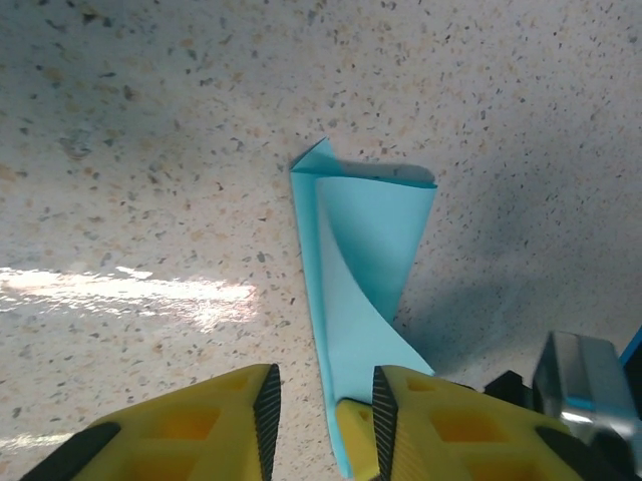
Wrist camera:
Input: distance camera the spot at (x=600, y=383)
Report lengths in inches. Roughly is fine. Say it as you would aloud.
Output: six inches
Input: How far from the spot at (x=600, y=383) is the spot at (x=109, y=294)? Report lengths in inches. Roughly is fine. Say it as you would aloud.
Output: seven inches
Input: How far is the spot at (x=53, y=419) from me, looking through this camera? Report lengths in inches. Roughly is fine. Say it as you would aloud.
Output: five inches
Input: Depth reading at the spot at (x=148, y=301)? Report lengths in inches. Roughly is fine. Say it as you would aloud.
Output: five inches
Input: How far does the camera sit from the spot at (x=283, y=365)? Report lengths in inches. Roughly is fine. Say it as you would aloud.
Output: seven inches
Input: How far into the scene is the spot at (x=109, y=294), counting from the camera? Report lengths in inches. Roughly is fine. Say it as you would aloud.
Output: five inches
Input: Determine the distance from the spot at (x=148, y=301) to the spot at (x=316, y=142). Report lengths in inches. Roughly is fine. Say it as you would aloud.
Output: three inches
